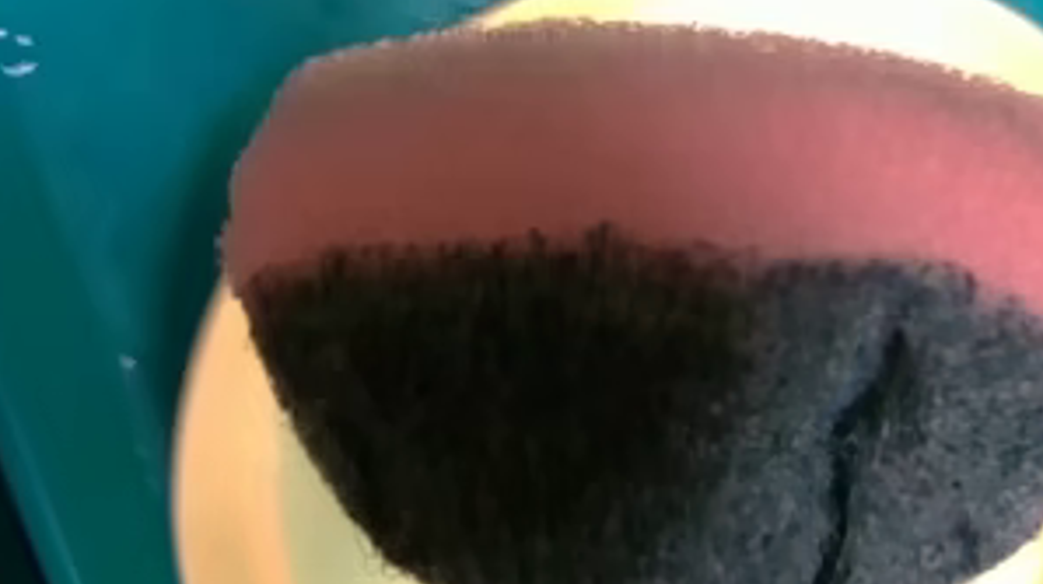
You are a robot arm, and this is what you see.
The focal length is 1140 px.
width of the sponge in scene: 5.0 centimeters
